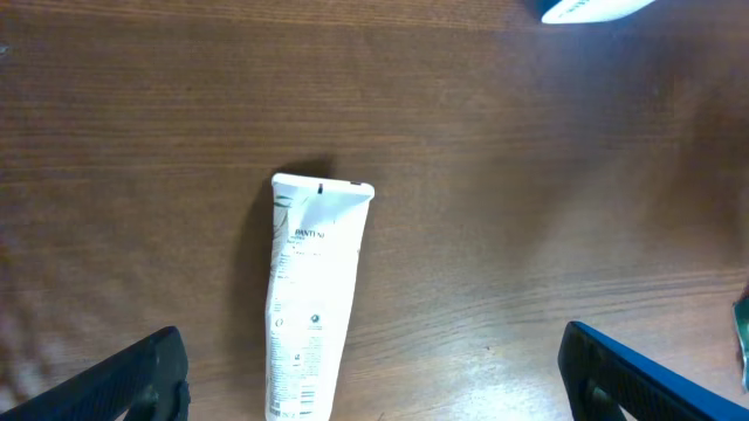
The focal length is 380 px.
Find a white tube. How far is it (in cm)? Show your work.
Location: (321, 206)
Endpoints: (268, 296), (351, 300)
Span in pixels = √((351 − 268)² + (300 − 296)²) = 83 px
True span ≈ 6.0 cm
Distance = focal length × true span ÷ span in pixels = 380 × 6.0 ÷ 83 = 27.5 cm
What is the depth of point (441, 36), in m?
0.298
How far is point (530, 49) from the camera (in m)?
0.319
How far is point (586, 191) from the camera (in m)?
0.359
